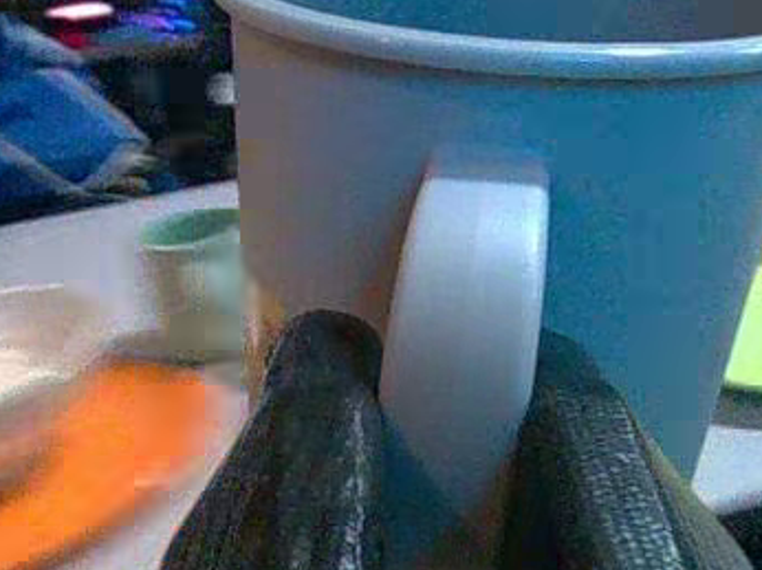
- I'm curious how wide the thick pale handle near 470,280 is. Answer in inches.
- 0.5 inches
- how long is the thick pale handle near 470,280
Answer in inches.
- 1.4 inches
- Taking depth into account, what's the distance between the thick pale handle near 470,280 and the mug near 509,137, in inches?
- 0.8 inches
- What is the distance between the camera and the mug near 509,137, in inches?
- 3.5 inches
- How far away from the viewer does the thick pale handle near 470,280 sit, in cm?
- 7.5 centimetres
